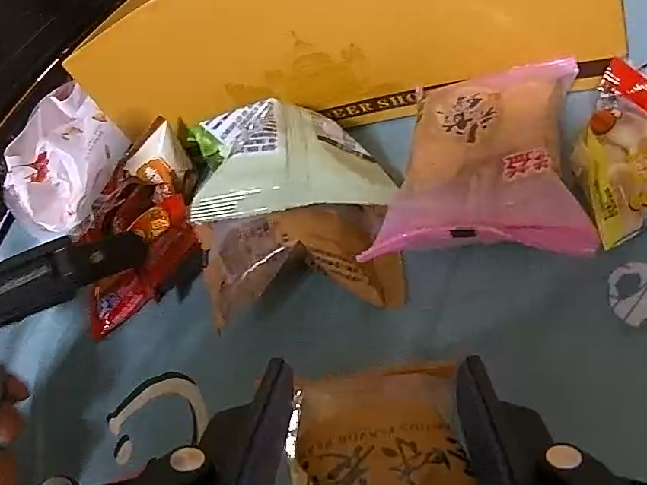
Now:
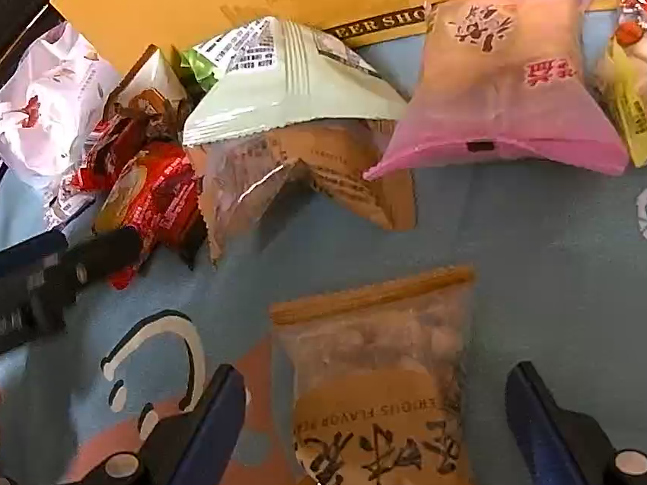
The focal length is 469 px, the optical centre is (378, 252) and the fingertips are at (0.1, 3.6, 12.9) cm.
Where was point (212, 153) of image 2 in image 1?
[218, 230]
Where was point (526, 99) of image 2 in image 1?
[504, 189]
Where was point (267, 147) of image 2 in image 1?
[269, 229]
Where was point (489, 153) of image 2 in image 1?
[471, 239]
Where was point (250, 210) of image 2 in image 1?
[253, 286]
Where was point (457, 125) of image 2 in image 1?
[442, 214]
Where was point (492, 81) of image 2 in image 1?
[475, 172]
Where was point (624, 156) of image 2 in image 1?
[595, 240]
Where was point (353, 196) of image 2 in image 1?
[348, 276]
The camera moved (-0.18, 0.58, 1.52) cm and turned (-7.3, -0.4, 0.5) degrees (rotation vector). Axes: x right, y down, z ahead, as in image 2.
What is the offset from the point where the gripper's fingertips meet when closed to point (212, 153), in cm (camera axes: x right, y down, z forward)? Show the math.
Same point in image 1: (218, 230)
Lens distortion: too large to triangulate
Estimated depth ≈ 16.6 cm
Right of the camera ≈ -6.2 cm
Down from the camera ≈ -3.7 cm
Offset = (right, down, depth) − fingertips = (-6.2, -3.7, 16.6) − (0.1, 3.6, 12.9) = (-6.3, -7.3, 3.7) cm
Between the fingers? no
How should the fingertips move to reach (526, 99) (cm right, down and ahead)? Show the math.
Same point in image 1: (504, 189)
Lens distortion: too large to triangulate
Estimated depth ≈ 12.8 cm
Right of the camera ≈ 4.4 cm
Down from the camera ≈ -4.5 cm
Offset = (right, down, depth) − fingertips = (4.4, -4.5, 12.8) − (0.1, 3.6, 12.9) = (4.3, -8.1, -0.1) cm
Between the fingers? no
